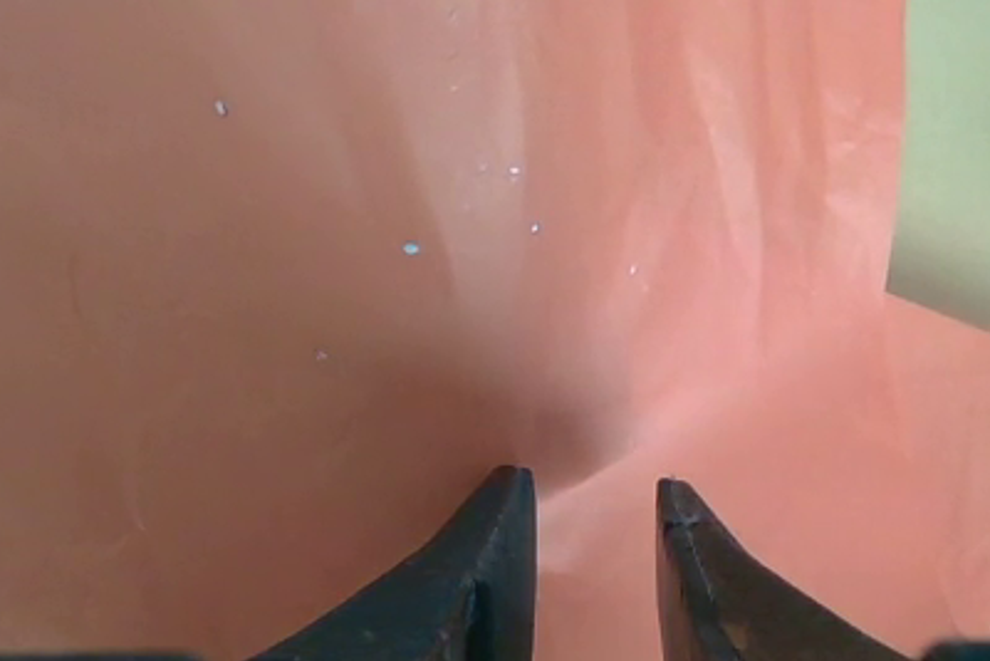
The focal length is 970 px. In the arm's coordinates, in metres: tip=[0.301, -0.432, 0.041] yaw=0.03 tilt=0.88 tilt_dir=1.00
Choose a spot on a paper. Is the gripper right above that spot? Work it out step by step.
Paper: pixel (298, 144)
Going straight down, the gripper lands at: (517, 459)
Error right in the image: about -0.035 m
Error up in the image: about 0.052 m
Image right, in the arm's axes = (cos(yaw), sin(yaw)) = (cos(0.03), sin(0.03)) = (1.000, 0.030)
Image up, in the arm's axes = (-sin(yaw), cos(yaw)) = (-0.030, 1.000)
Move = error right * image right + error up * image up = -0.035 * (1.000, 0.030) + 0.052 * (-0.030, 1.000) = (-0.037, 0.051) m
New position = tip + move = (0.301, -0.432) + (-0.037, 0.051) = (0.264, -0.381) m
Distance to move = sqrt((-0.037)^2 + 0.051^2) = 0.063 m
Lined up (within 0.02 m)? 0.063 >= 0.02, so no
